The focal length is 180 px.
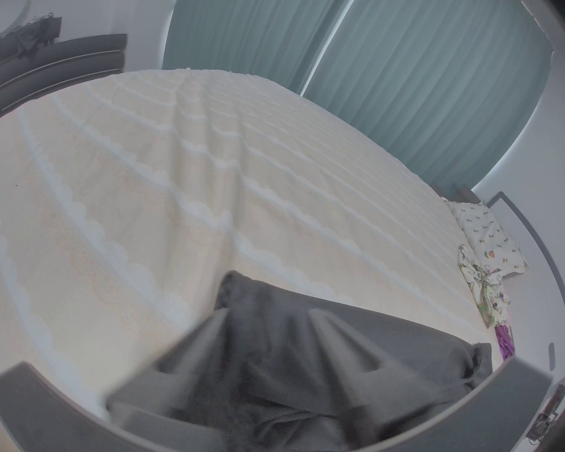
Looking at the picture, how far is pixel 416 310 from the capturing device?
0.198m

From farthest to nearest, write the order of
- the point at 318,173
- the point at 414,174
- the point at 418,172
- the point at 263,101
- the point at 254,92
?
the point at 418,172 > the point at 414,174 > the point at 254,92 > the point at 263,101 > the point at 318,173

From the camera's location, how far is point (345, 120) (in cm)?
127.0

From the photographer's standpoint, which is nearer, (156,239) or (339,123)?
(156,239)

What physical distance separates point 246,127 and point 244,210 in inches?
8.40

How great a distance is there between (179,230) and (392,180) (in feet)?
2.120

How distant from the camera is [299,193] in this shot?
233 millimetres

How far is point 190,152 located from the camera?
18.7 centimetres

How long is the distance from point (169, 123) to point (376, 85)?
1.509 meters

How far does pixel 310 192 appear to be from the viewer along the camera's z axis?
0.246m

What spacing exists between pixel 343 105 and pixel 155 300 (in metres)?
1.595

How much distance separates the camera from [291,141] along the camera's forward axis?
1.114 ft

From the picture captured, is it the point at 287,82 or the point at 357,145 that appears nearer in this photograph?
the point at 357,145

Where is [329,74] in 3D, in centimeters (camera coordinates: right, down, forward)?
(38.3, -114.4, 107.3)

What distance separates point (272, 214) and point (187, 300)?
0.383ft

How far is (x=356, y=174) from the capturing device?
1.278 feet

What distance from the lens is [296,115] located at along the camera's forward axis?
517 millimetres

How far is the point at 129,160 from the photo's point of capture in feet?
0.458

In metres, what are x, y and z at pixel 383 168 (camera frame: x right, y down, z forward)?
(0.379, -0.211, 0.596)

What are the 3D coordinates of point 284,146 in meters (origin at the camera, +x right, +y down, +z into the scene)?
(0.005, -0.146, 0.309)

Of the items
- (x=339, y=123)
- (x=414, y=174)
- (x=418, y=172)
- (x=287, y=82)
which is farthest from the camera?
(x=418, y=172)

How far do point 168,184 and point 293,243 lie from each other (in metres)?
0.133

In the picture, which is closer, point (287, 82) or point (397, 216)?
point (397, 216)
